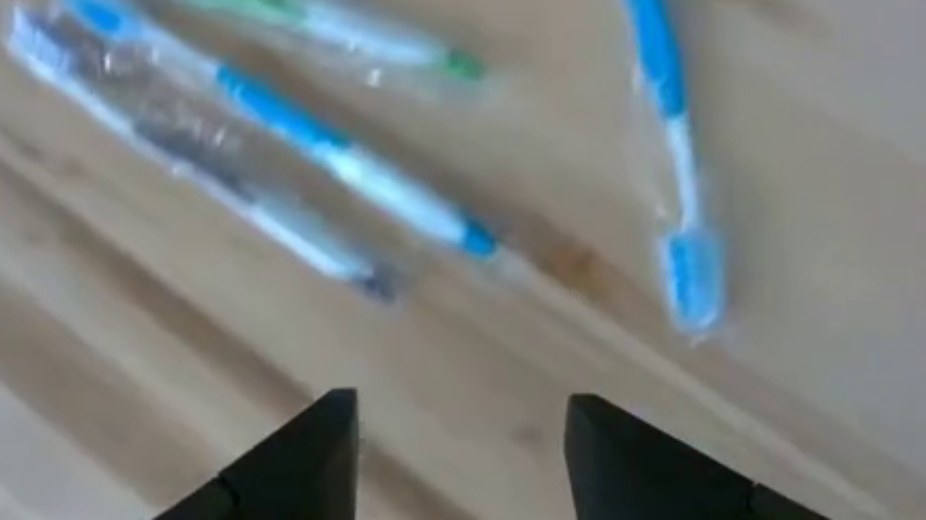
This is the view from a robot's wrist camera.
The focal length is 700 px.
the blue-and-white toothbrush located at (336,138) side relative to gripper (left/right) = left
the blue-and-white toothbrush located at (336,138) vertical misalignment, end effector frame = 3.0 centimetres up
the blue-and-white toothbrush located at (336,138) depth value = 24.5 centimetres
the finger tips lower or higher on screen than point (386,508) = higher
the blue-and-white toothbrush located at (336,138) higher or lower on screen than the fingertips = higher
